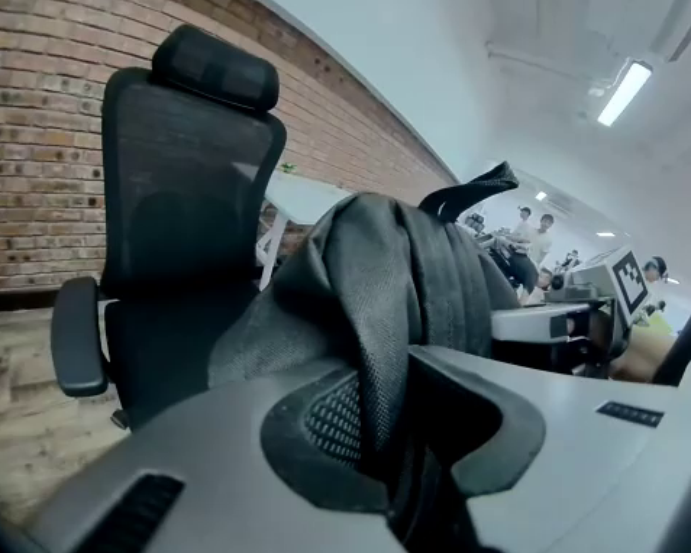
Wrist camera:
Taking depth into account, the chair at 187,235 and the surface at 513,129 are 4.107 metres apart.
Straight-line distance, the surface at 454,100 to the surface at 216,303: 2.343 metres.
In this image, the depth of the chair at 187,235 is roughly 0.569 metres.
